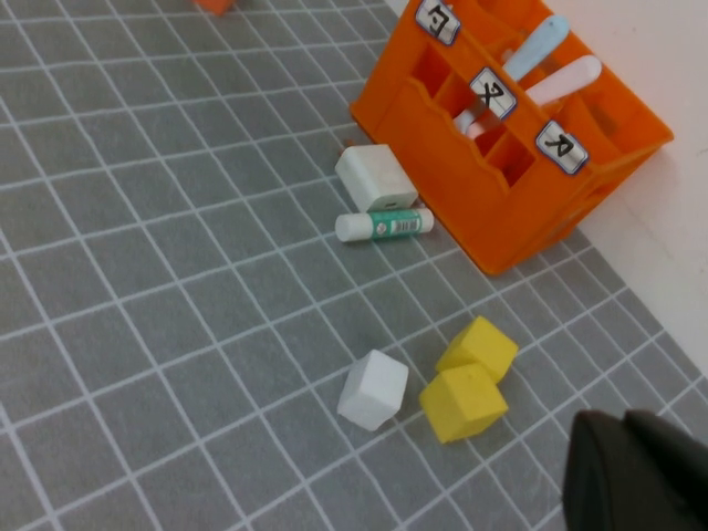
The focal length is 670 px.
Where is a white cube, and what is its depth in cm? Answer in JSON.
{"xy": [374, 387], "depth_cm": 38.2}
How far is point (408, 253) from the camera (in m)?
0.510
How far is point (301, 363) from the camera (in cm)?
41.4
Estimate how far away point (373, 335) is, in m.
0.451
